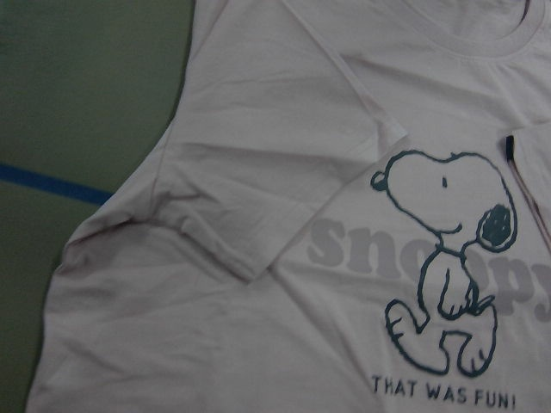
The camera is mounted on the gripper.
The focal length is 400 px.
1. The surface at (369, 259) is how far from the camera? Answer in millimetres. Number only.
275
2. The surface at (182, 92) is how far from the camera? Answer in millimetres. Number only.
273
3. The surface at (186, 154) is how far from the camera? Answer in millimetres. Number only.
264
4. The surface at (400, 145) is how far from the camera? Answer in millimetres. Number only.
301
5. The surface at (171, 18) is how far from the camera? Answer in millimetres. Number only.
284
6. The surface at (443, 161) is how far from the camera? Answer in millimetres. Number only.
307
